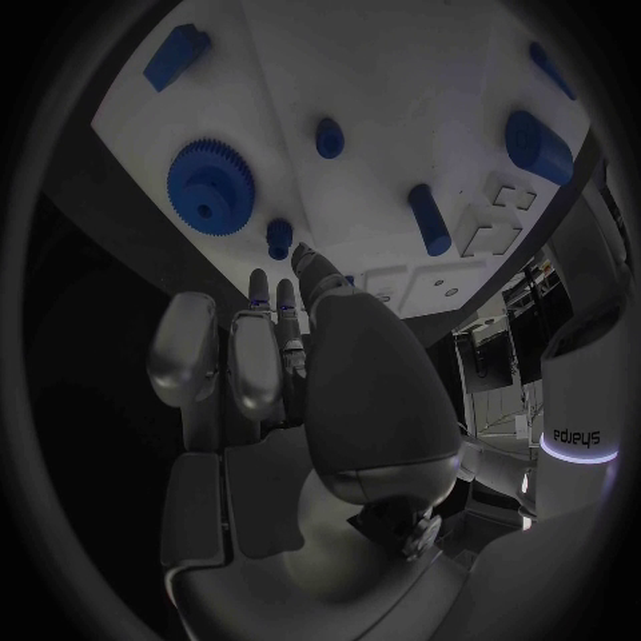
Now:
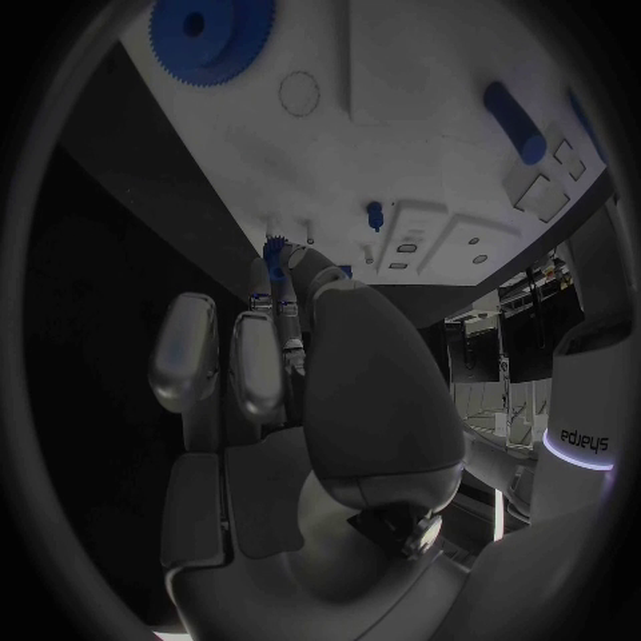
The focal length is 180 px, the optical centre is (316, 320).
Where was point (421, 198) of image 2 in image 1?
[383, 266]
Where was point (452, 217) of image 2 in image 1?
[413, 271]
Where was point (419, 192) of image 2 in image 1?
[380, 264]
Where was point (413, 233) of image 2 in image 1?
[383, 290]
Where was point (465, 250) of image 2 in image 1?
[434, 289]
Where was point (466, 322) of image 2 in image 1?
[474, 331]
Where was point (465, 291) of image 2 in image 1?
[452, 314]
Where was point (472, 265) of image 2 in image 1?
[445, 297]
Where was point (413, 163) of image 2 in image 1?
[368, 250]
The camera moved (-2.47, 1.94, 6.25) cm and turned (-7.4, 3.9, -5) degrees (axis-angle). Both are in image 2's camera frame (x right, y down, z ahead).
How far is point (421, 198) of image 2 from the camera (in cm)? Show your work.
Same point in image 1: (383, 266)
Lens distortion: too large to triangulate
Depth by eye ~ 13.0 cm
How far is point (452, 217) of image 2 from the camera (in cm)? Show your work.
Same point in image 1: (413, 271)
Lens distortion: too large to triangulate
Depth by eye ~ 14.1 cm
